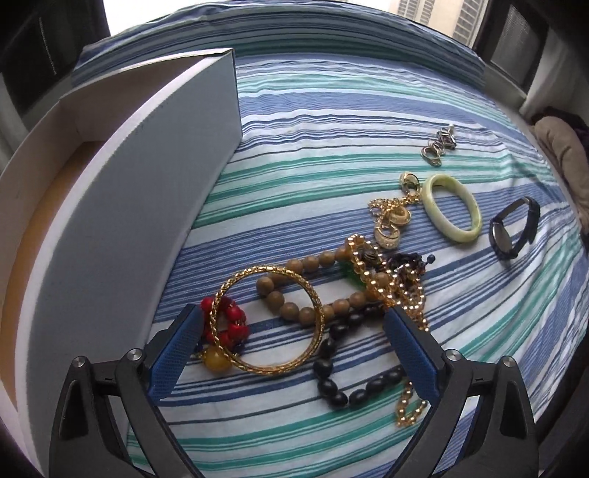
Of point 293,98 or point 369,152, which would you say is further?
point 293,98

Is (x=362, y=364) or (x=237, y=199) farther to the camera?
(x=237, y=199)

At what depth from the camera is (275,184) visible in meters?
0.189

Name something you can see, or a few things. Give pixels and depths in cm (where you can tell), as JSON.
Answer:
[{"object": "pale green jade bangle", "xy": [452, 205]}, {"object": "round gold filigree bangle", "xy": [270, 320]}, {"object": "open white cardboard box", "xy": [154, 176], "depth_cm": 10.7}, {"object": "red bead bracelet", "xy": [232, 324]}]

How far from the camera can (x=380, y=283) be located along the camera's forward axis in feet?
0.457

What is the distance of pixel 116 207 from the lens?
84 millimetres

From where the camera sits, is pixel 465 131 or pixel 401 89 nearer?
pixel 465 131

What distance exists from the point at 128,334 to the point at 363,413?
0.525 ft

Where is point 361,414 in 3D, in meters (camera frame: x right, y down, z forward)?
(0.046, 0.113, 0.114)

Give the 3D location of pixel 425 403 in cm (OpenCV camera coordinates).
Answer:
(9.6, 11.5, 11.2)

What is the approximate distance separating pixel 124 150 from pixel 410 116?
0.345 metres

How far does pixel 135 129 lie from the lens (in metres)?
0.079

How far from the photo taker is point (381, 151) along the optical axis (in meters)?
0.217

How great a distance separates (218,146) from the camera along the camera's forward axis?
0.555 ft

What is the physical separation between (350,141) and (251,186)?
0.118 m

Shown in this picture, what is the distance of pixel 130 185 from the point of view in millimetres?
90

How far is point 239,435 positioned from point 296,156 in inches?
9.19

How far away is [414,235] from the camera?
17.5 cm
